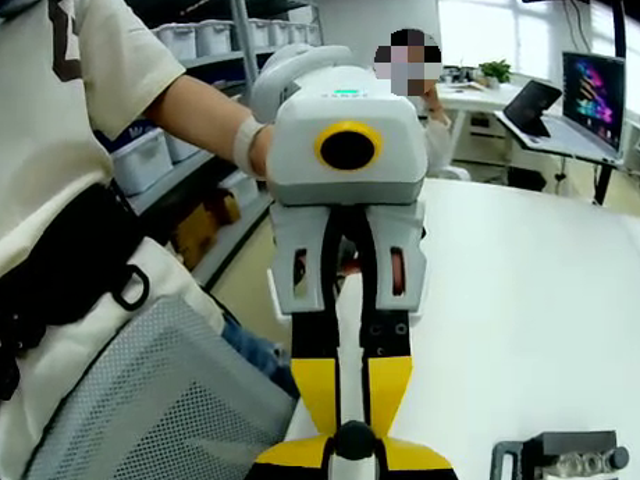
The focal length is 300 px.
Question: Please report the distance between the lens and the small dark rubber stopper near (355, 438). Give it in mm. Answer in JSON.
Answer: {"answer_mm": 101}

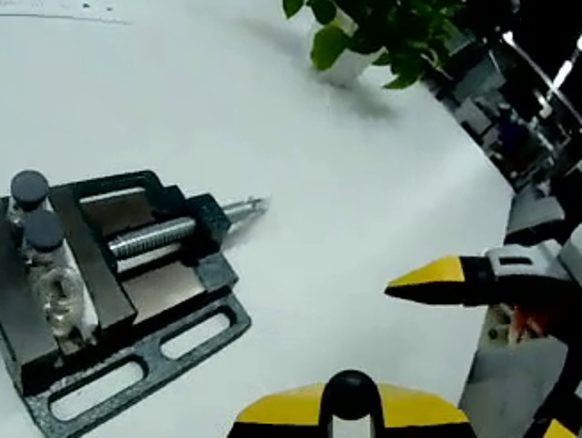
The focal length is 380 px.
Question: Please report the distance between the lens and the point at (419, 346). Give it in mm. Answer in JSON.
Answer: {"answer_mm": 343}

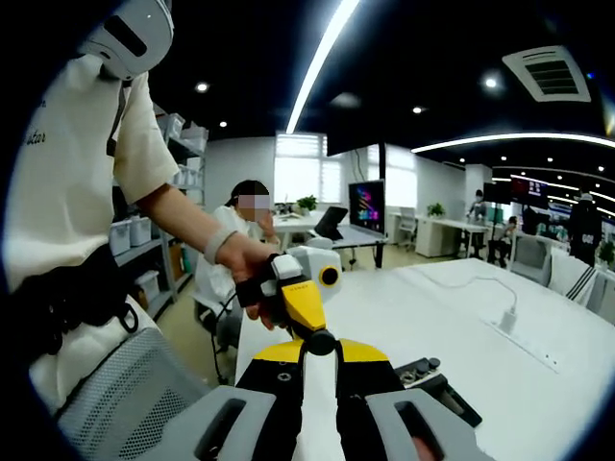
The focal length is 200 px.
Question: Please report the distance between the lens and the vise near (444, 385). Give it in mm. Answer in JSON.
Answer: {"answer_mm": 193}

